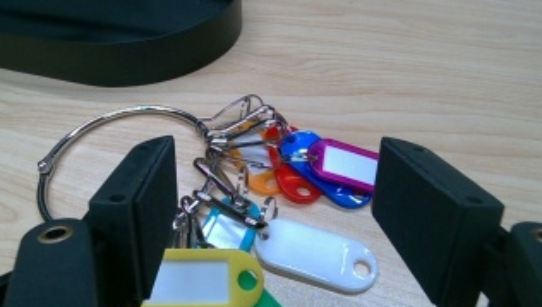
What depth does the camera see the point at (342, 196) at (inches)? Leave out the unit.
6.5
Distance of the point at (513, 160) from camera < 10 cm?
No
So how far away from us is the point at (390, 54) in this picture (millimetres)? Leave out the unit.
255
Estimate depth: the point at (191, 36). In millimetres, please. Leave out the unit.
218
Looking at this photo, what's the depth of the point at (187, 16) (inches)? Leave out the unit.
11.1
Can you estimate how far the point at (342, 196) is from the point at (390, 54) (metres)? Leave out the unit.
0.134
